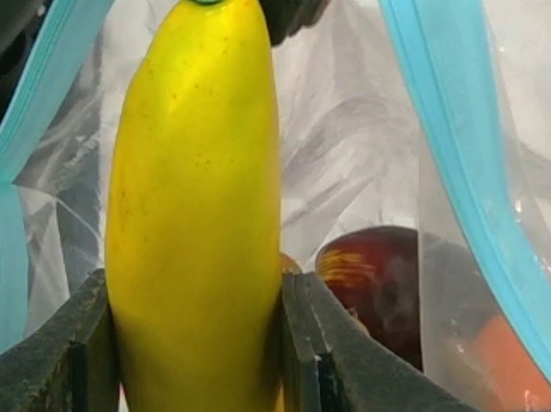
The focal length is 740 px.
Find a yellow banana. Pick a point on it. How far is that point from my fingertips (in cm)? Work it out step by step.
Where the fingertips would meet: at (207, 284), depth ≈ 14.9 cm
Yellow banana: at (192, 212), depth ≈ 11.1 cm
Forward = object depth - fingertip depth = 11.1 - 14.9 = -3.8 cm
Right of the fingertips ≈ -0.1 cm
Down from the fingertips ≈ -1.5 cm
Straight-line distance = sqrt(forward^2 + right^2 + down^2) = sqrt((-3.8)^2 + (-0.1)^2 + (-1.5)^2) = 4.1 cm
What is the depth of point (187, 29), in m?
0.105
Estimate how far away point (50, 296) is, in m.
0.418
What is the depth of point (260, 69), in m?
0.109
